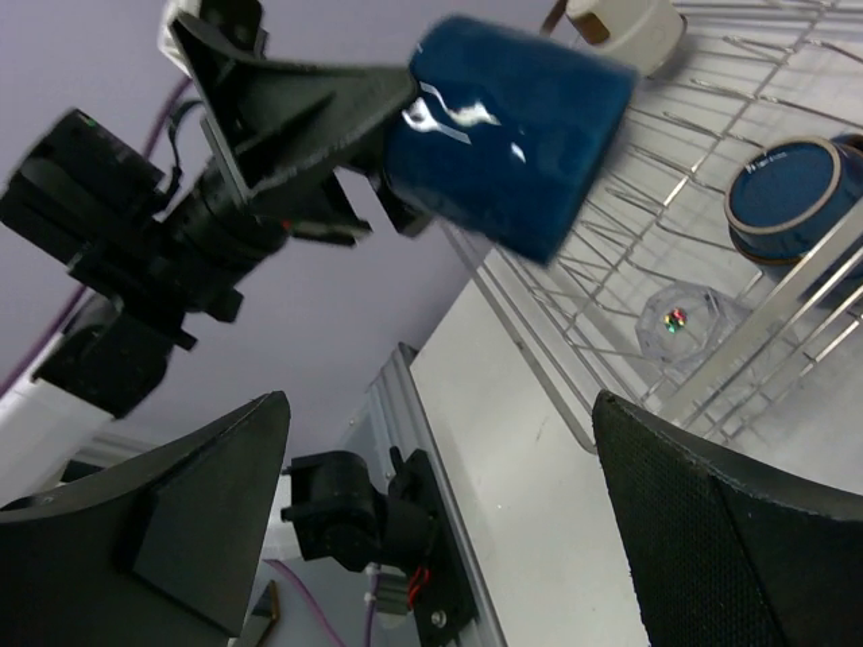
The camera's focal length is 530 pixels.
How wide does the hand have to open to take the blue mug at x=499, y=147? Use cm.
7.2
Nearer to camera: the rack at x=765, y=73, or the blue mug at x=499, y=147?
blue mug
